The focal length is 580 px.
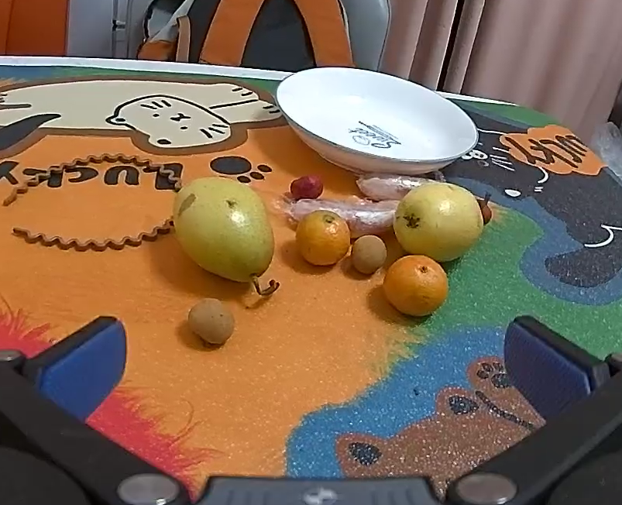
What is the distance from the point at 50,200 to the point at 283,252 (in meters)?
0.19

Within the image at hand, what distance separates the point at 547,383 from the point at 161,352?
261 millimetres

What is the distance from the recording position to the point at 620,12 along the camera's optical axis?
1.83m

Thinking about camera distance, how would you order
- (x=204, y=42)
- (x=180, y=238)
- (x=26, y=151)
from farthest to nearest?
(x=204, y=42) > (x=26, y=151) > (x=180, y=238)

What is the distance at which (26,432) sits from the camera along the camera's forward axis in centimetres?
7.1

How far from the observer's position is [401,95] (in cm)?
63.1

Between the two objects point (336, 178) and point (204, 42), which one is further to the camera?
point (204, 42)

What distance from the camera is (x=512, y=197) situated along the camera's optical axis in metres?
0.55

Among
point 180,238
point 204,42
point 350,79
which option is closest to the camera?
point 180,238

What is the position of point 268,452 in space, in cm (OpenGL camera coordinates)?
(-2.3, -10.7, -29.5)

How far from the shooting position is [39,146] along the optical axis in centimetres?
48.0

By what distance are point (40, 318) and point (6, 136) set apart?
9.55 inches

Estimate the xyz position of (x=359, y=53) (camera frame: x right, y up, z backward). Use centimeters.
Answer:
(8.7, 35.2, -97.5)

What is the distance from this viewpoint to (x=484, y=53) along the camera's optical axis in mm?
1827

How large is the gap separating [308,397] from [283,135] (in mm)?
315

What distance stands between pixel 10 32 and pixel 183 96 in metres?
0.67

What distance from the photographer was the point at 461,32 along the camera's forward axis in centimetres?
177.0

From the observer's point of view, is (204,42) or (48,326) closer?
(48,326)

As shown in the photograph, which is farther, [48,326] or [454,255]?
[454,255]

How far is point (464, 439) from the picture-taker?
1.045 feet

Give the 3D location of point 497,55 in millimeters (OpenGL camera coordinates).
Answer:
(652, 674, -1844)

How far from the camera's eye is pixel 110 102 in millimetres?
565

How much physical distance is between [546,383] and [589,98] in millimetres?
2305
